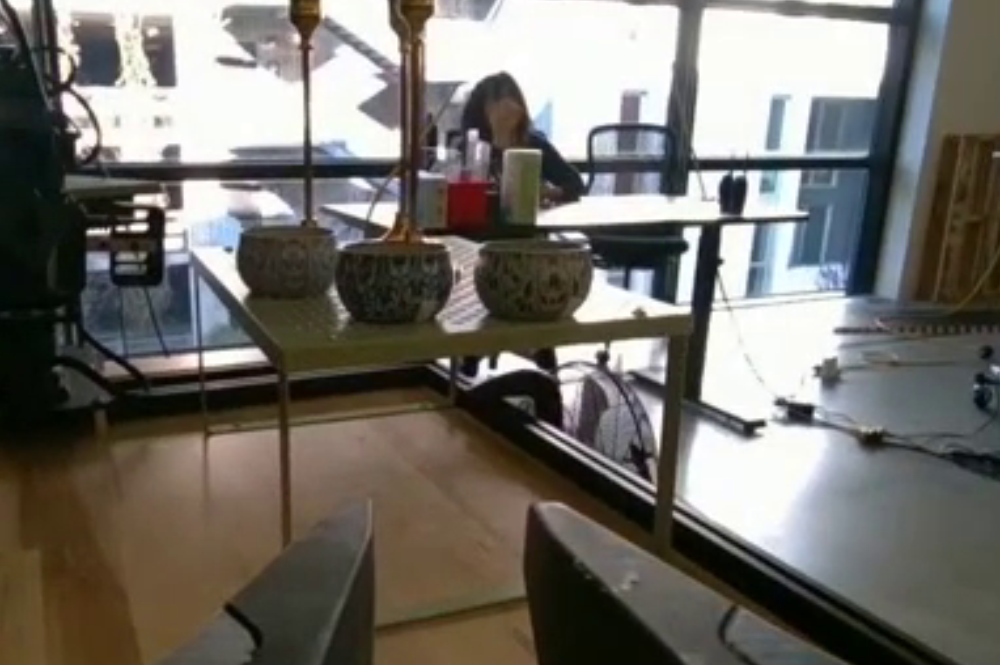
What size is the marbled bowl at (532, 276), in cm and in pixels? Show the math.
True size ≈ 6.0 cm
Opposite edges: (475, 280), (590, 280)
Apparent size = 590 − 475 = 115 px
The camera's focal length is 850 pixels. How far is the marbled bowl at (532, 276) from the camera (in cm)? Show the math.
Depth = focal length × true size ÷ apparent size = 850 × 6.0 ÷ 115 = 44.3 cm
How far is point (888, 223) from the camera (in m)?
5.133
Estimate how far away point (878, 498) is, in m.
2.562
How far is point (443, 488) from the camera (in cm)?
61.0
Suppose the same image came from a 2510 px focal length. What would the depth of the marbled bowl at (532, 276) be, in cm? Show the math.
Depth = focal length × true size ÷ apparent size = 2510 × 6.0 ÷ 115 = 131.0 cm
